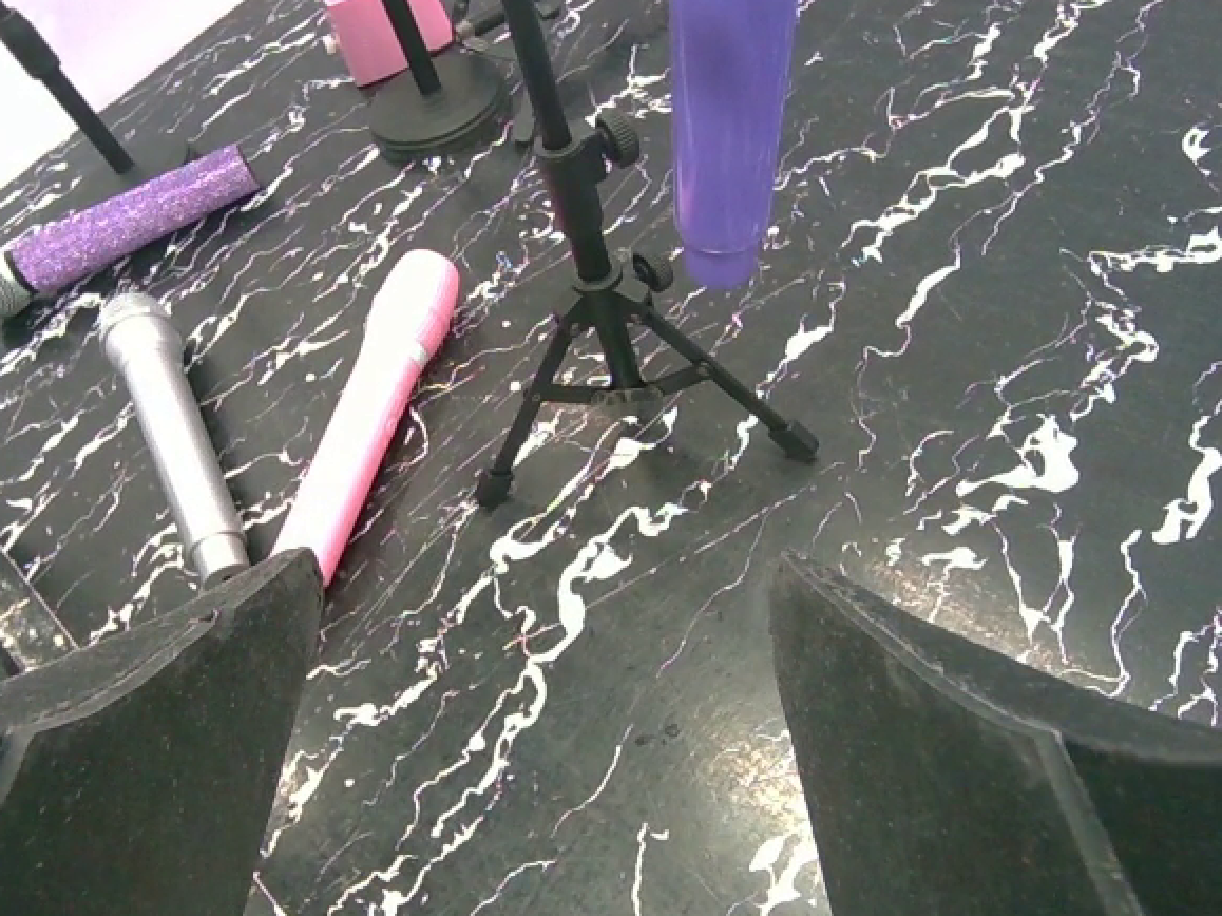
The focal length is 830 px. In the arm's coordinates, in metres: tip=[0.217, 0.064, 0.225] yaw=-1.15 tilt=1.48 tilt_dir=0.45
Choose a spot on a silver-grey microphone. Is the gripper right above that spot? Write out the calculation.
Silver-grey microphone: at (140, 342)
Where the gripper would land: (686, 820)
Error right in the picture ≈ -0.303 m
Error up in the picture ≈ 0.279 m
Picture right, in the arm's axes = (cos(yaw), sin(yaw)) = (cos(-1.15), sin(-1.15)) = (0.408, -0.913)
Picture up, in the arm's axes = (-sin(yaw), cos(yaw)) = (0.913, 0.408)
Move = error right × picture right + error up × picture up = -0.303 × (0.408, -0.913) + 0.279 × (0.913, 0.408) = (0.131, 0.390) m
Goal = tip + move = (0.217, 0.064) + (0.131, 0.390) = (0.348, 0.454) m
Length of the move = √(0.131² + 0.390²) = 0.411 m
Lined up (within 0.02 m)? 0.411 ≥ 0.02, so no
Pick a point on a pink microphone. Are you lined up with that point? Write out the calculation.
Pink microphone: at (412, 307)
Where the gripper would land: (686, 820)
Error right in the picture ≈ -0.122 m
Error up in the picture ≈ 0.265 m
Picture right, in the arm's axes = (cos(yaw), sin(yaw)) = (cos(-1.15), sin(-1.15)) = (0.408, -0.913)
Picture up, in the arm's axes = (-sin(yaw), cos(yaw)) = (0.913, 0.408)
Move = error right × picture right + error up × picture up = -0.122 × (0.408, -0.913) + 0.265 × (0.913, 0.408) = (0.192, 0.220) m
Goal = tip + move = (0.217, 0.064) + (0.192, 0.220) = (0.409, 0.284) m
Length of the move = √(0.192² + 0.220²) = 0.292 m
Lined up (within 0.02 m)? 0.292 ≥ 0.02, so no
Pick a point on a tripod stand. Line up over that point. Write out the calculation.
Tripod stand: at (615, 300)
Where the gripper would land: (686, 820)
Error right in the picture ≈ -0.001 m
Error up in the picture ≈ 0.188 m
Picture right, in the arm's axes = (cos(yaw), sin(yaw)) = (cos(-1.15), sin(-1.15)) = (0.408, -0.913)
Picture up, in the arm's axes = (-sin(yaw), cos(yaw)) = (0.913, 0.408)
Move = error right × picture right + error up × picture up = -0.001 × (0.408, -0.913) + 0.188 × (0.913, 0.408) = (0.171, 0.078) m
Goal = tip + move = (0.217, 0.064) + (0.171, 0.078) = (0.388, 0.142) m
Length of the move = √(0.171² + 0.078²) = 0.188 m
Lined up to begin with (within 0.02 m)? 0.188 ≥ 0.02, so no
